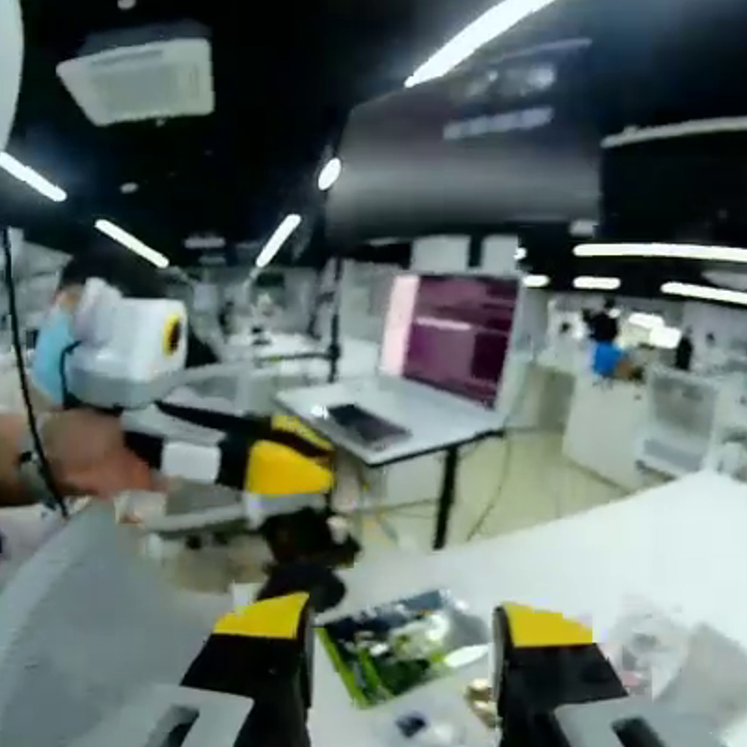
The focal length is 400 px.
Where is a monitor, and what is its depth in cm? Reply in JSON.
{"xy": [448, 328], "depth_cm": 70.3}
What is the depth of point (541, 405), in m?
3.54
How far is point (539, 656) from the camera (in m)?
0.07
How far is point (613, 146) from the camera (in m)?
2.34
